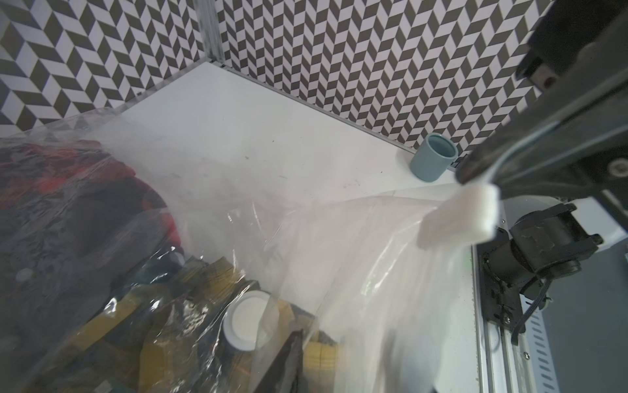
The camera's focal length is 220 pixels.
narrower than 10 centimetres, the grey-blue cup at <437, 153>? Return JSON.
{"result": true}

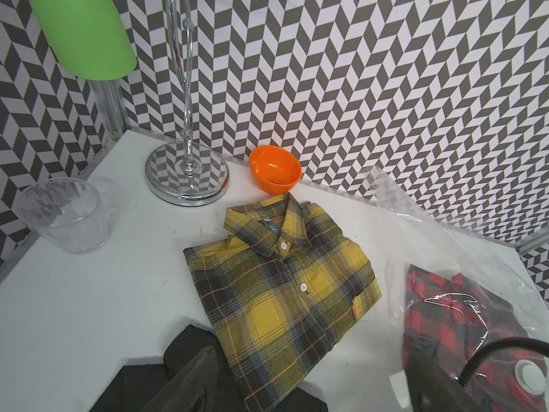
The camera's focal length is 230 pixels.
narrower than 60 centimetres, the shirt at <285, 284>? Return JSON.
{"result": true}

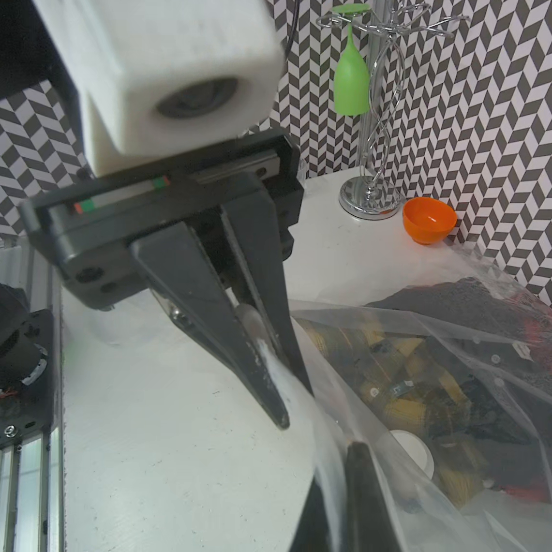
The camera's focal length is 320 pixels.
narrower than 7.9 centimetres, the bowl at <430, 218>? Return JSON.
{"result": false}

